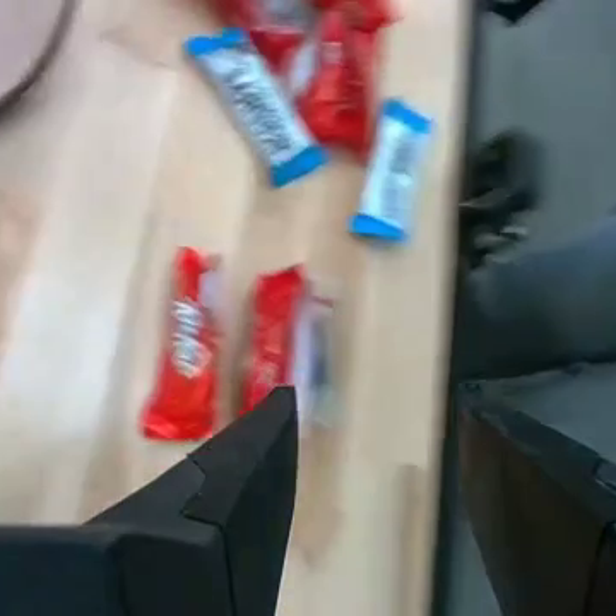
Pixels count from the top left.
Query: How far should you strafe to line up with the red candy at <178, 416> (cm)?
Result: Left: 7.7 centimeters.
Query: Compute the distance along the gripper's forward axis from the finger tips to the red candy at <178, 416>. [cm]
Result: 12.2 centimeters.
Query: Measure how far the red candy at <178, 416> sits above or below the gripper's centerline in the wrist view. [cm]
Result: Down: 7.4 centimeters.
